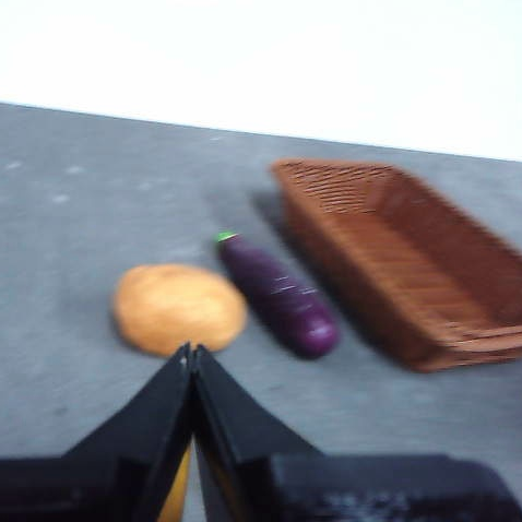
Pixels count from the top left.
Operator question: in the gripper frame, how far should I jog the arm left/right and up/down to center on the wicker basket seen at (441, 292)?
right: 24 cm; down: 13 cm
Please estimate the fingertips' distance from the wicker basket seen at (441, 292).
43 cm
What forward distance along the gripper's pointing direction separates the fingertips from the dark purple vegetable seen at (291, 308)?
21 cm
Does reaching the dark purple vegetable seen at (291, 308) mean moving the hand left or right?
right
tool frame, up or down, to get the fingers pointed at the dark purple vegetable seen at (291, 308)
down
